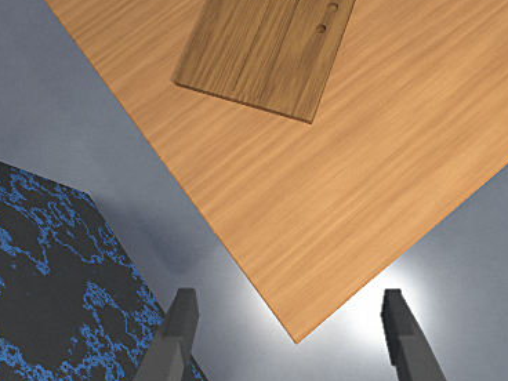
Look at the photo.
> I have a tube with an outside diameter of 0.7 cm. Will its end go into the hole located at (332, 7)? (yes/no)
yes
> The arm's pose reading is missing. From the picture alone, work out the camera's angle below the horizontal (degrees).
73
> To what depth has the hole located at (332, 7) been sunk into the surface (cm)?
0.5
